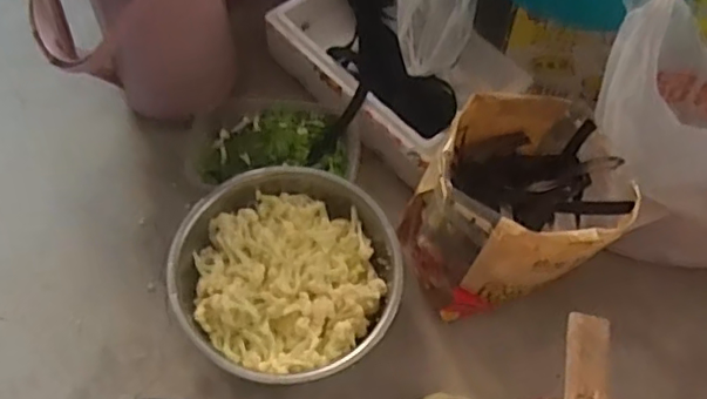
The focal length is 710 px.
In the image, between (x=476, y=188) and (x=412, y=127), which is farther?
(x=412, y=127)

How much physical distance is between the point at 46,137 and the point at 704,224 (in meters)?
0.79

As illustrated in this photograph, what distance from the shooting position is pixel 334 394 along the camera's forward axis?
0.78 metres

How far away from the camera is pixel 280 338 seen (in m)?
0.76

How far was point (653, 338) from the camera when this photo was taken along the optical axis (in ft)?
2.66

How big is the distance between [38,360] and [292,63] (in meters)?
0.48

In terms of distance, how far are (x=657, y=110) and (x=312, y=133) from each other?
16.18 inches

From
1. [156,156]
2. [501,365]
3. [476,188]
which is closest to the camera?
[476,188]

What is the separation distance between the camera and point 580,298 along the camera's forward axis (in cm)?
81.5

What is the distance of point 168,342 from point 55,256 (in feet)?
0.58

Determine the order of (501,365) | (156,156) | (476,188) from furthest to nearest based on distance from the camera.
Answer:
(156,156) > (501,365) > (476,188)

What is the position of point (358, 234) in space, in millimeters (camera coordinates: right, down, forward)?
(5, 39, 803)

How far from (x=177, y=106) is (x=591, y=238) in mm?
509

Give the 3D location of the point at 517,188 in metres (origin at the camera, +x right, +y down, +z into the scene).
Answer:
(0.166, -0.011, 0.722)

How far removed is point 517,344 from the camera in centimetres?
81.3

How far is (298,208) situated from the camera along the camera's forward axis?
0.81 meters

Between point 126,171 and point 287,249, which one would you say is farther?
point 126,171

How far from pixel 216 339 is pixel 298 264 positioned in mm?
117

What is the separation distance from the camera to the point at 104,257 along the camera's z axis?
83.1cm

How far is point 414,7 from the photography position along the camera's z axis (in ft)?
2.75

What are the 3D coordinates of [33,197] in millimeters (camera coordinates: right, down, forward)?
(-389, -2, 868)

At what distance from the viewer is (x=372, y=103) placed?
0.88 m

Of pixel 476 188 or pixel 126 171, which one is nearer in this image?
pixel 476 188
